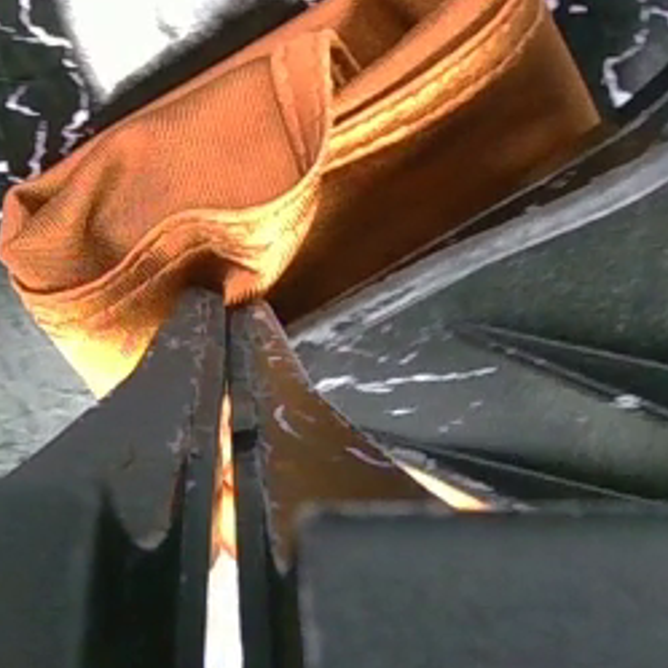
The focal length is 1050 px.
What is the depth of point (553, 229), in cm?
12.5
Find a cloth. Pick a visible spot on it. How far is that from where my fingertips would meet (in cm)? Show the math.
Where the fingertips would meet: at (234, 320), depth ≈ 14.9 cm
Cloth: at (293, 173), depth ≈ 13.9 cm
Forward = object depth - fingertip depth = 13.9 - 14.9 = -1.0 cm
Right of the fingertips ≈ 0.8 cm
Down from the fingertips ≈ -2.1 cm
Distance = sqrt(forward^2 + right^2 + down^2) = sqrt((-1.0)^2 + 0.8^2 + (-2.1)^2) = 2.5 cm
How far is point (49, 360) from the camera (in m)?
0.167
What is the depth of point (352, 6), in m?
0.152
